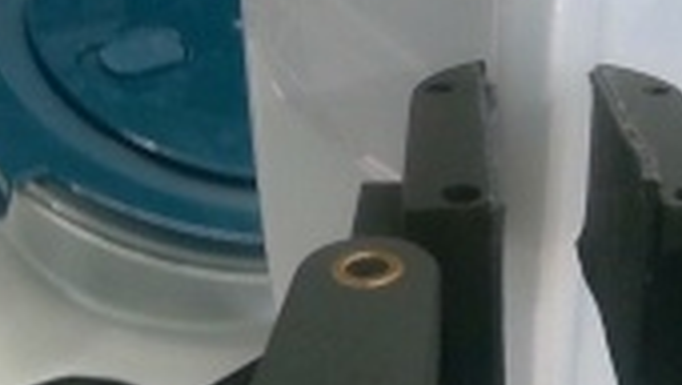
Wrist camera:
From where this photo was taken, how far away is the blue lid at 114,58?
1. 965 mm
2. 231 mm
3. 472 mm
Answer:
2
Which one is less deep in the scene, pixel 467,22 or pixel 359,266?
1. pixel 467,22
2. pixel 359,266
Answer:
2
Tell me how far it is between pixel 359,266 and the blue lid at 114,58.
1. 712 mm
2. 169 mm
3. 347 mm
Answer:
2
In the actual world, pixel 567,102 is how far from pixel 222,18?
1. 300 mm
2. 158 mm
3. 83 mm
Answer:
2
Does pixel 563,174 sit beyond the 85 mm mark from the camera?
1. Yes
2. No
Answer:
1
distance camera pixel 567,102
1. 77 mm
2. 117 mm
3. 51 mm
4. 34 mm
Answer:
2
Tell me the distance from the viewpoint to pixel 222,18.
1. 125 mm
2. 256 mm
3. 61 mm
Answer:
2
